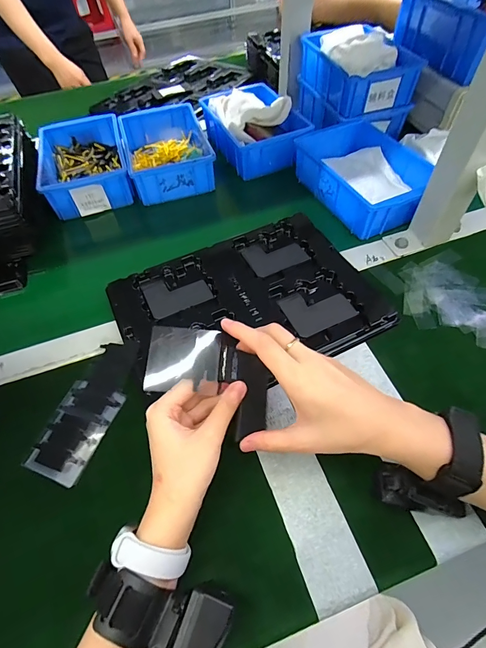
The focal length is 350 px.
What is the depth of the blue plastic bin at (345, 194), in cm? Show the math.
Edges: (297, 139), (415, 212)
Real size: about 21.4 cm
Apparent size = sqrt((415 - 297)^2 + (212 - 139)^2) = 139 px
Depth = focal length * real size / apparent size = 350 * 21.4 / 139 = 53.9 cm
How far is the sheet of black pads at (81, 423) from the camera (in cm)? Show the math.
Edges: (131, 340), (47, 478)
Real size: about 17.5 cm
Apparent size = sqrt((131 - 47)^2 + (478 - 340)^2) = 162 px
Depth = focal length * real size / apparent size = 350 * 17.5 / 162 = 37.8 cm
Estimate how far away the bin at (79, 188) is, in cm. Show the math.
Edges: (68, 120), (91, 215)
Real size: about 16.9 cm
Apparent size = sqrt((91 - 68)^2 + (215 - 120)^2) = 98 px
Depth = focal length * real size / apparent size = 350 * 16.9 / 98 = 60.4 cm
